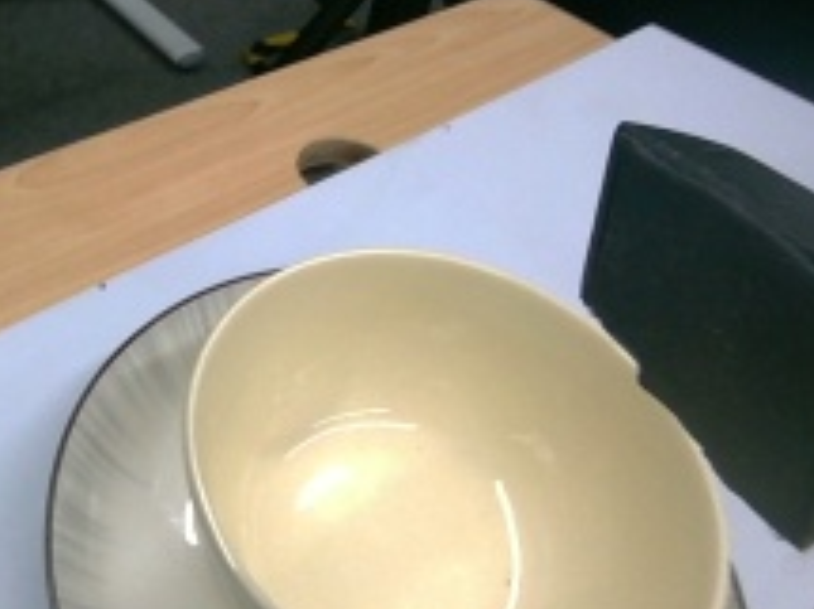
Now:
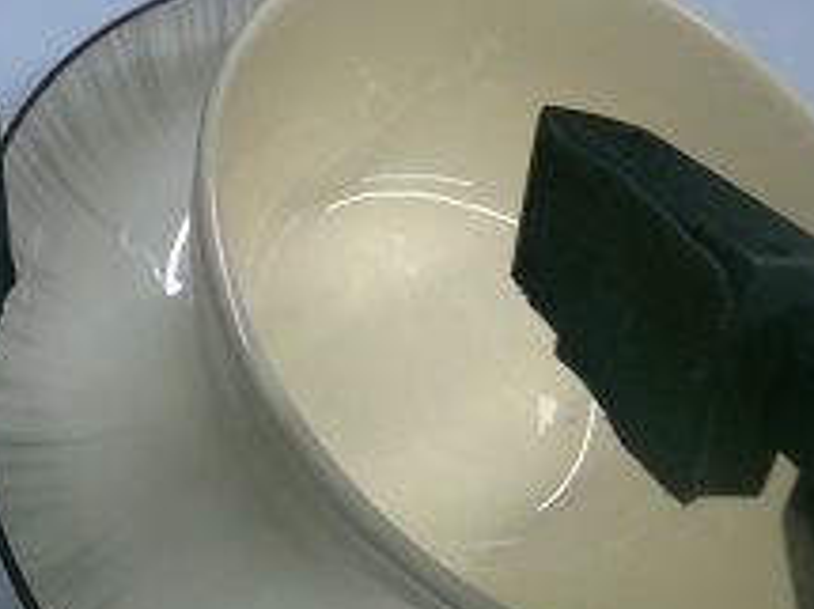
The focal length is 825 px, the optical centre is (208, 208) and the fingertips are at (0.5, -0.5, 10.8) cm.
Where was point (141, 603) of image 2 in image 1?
out of view
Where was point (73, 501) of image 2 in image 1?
out of view
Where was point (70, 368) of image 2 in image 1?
[128, 597]
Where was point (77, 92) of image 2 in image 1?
[109, 391]
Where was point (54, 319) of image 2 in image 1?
[113, 560]
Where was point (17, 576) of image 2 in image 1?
out of view
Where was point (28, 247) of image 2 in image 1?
[87, 507]
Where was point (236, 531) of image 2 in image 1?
out of view
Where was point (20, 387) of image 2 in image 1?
out of view
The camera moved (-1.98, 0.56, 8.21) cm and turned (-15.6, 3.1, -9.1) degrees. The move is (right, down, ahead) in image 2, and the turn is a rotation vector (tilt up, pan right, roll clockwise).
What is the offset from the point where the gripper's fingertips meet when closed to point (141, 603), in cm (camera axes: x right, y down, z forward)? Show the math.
In image 1: out of view, so can't triangulate
Depth ≈ 13.6 cm
Right of the camera = (x - centre x) · depth / focal length = (141 - 208) · 13.6 / 825 = -1.1 cm
Down from the camera = (y - centre y) · depth / focal length = (603 - 208) · 13.6 / 825 = 6.5 cm
From the fingertips = (right, down, depth) - fingertips = (-1.1, 6.5, 13.6) - (0.5, -0.5, 10.8) = (-1.6, 7.0, 2.8) cm
Is that point where the fingertips would close? no
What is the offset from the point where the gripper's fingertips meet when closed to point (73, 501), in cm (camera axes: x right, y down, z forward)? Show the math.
In image 1: out of view, so can't triangulate
Depth ≈ 14.2 cm
Right of the camera = (x - centre x) · depth / focal length = (73 - 208) · 14.2 / 825 = -2.3 cm
Down from the camera = (y - centre y) · depth / focal length = (501 - 208) · 14.2 / 825 = 5.0 cm
From the fingertips = (right, down, depth) - fingertips = (-2.3, 5.0, 14.2) - (0.5, -0.5, 10.8) = (-2.8, 5.5, 3.4) cm
Is that point where the fingertips would close? no
